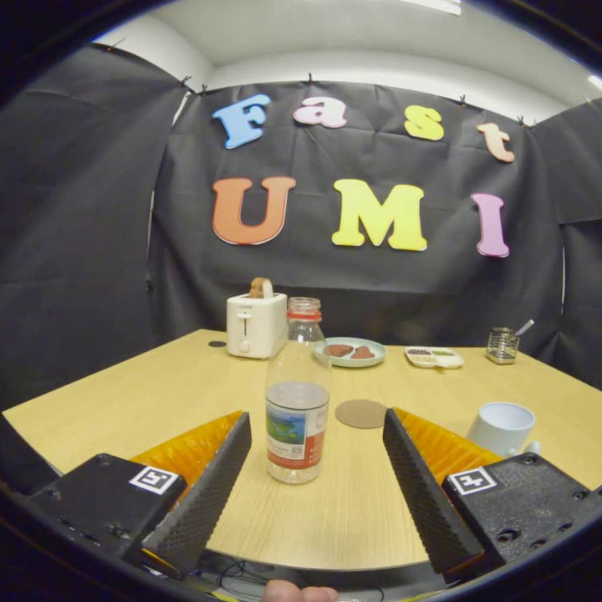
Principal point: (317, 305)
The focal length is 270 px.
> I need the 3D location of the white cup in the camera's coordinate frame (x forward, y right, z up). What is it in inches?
(8.0, 7.6, -5.9)
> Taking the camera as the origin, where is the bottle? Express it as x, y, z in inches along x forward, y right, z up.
(8.2, -0.7, -2.5)
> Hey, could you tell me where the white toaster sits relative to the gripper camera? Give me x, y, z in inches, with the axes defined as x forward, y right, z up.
(25.7, -6.0, -1.3)
